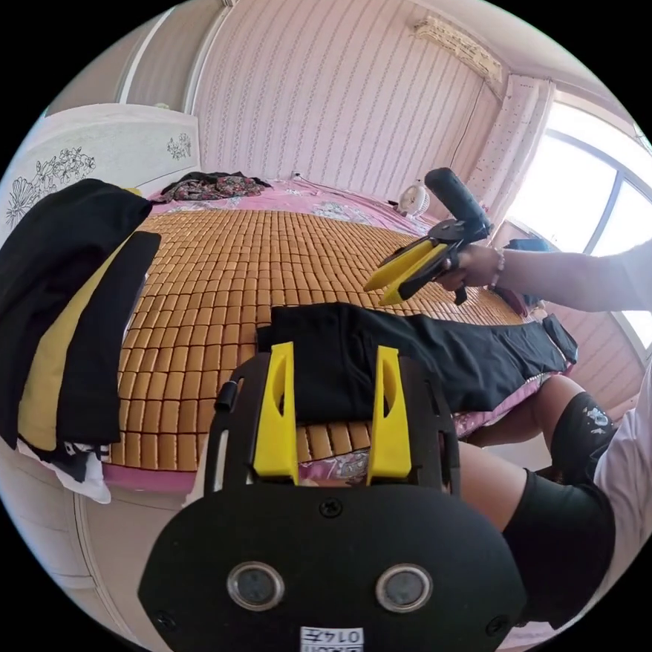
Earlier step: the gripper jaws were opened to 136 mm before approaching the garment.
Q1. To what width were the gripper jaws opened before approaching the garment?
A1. The gripper jaws were opened to 136 mm.

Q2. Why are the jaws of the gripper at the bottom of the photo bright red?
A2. The jaws of that gripper are yellow, not red.

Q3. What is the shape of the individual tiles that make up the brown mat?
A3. Small rectangles

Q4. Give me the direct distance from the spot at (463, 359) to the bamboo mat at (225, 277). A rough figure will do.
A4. 0.45 meters

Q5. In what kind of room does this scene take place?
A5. The scene takes place in a bedroom.

